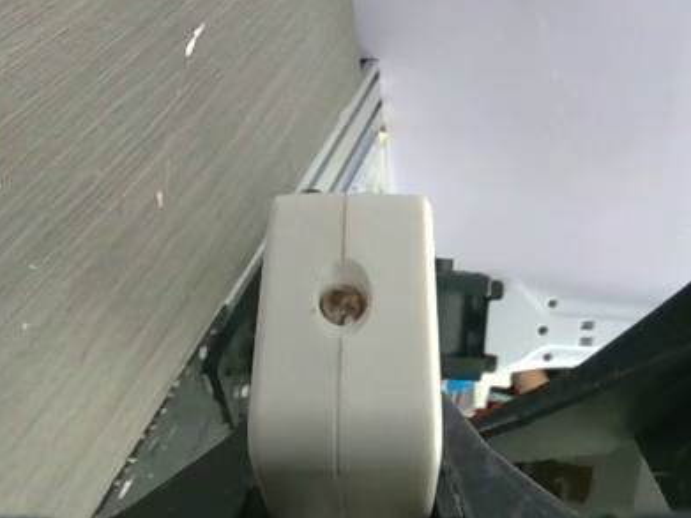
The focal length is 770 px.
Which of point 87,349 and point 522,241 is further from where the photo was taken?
point 522,241

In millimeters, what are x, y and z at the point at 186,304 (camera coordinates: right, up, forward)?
(-89, -26, 430)

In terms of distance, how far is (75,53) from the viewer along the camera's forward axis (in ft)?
1.06

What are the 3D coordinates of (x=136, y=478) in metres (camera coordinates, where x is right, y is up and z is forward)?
(-0.108, -0.114, 0.392)

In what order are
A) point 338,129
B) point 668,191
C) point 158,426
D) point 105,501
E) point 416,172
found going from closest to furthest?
1. point 105,501
2. point 158,426
3. point 338,129
4. point 668,191
5. point 416,172

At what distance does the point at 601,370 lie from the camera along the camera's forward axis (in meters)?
0.20

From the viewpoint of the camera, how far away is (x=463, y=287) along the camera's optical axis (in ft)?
1.53

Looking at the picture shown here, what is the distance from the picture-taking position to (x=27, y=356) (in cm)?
30.8

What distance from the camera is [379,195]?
9.5 cm

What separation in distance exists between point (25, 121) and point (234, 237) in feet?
0.65

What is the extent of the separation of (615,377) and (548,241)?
2.091 ft

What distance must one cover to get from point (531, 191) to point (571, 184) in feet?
0.14

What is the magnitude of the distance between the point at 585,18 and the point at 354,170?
240 millimetres

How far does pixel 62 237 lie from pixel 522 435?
0.703 feet

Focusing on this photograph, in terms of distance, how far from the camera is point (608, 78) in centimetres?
68.8

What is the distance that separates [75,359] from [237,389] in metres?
0.15

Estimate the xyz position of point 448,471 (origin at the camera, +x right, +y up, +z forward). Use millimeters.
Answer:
(13, -26, 92)

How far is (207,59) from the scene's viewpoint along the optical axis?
432mm

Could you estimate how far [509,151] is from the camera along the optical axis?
2.496ft

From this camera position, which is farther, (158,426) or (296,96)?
(296,96)

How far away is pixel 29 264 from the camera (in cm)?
30.4

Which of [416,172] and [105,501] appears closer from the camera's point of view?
[105,501]

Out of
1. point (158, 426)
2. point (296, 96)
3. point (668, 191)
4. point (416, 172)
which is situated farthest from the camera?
point (416, 172)
